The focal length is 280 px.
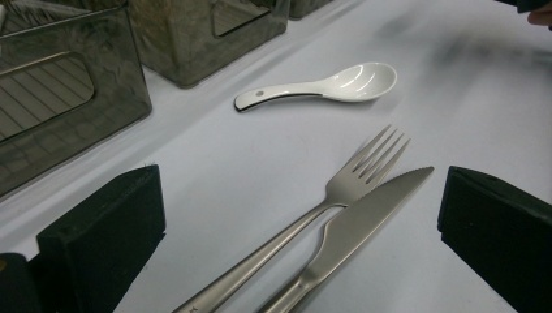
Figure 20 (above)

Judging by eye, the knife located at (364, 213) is 167 millimetres from the camera.
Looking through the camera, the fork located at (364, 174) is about 188 millimetres away.
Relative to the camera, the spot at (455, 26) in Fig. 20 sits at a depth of 368 millimetres.
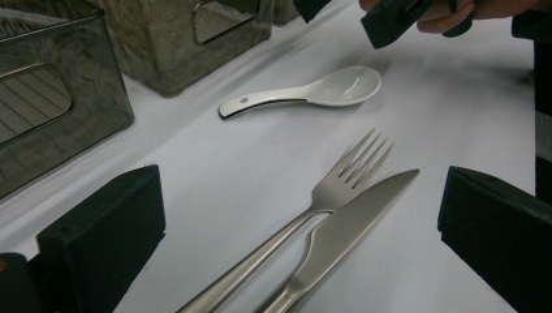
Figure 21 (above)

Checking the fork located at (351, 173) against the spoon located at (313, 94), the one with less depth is the fork.
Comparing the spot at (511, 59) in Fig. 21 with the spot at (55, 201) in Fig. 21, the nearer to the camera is the spot at (55, 201) in Fig. 21.
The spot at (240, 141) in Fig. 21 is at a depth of 203 millimetres.
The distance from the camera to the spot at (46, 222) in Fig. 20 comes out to 149 millimetres.
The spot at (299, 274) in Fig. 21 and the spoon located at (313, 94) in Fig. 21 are 144 millimetres apart.
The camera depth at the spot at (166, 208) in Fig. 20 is 160 millimetres.
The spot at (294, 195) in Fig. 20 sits 172 millimetres from the camera.
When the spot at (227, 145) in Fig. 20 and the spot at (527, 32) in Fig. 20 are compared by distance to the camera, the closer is the spot at (227, 145) in Fig. 20.
